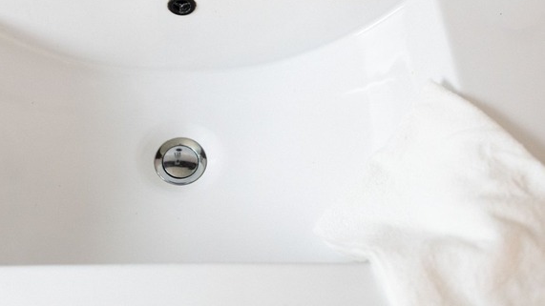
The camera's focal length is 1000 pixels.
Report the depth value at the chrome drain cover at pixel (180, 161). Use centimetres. Depth: 111.6 centimetres.
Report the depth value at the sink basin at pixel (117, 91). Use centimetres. Depth: 115.6 centimetres.
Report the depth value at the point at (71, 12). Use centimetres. Depth: 112.7 centimetres.
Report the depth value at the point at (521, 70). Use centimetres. Depth: 101.5 centimetres.
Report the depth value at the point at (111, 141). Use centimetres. Depth: 112.7 centimetres.
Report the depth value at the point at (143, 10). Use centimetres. Depth: 112.3 centimetres.
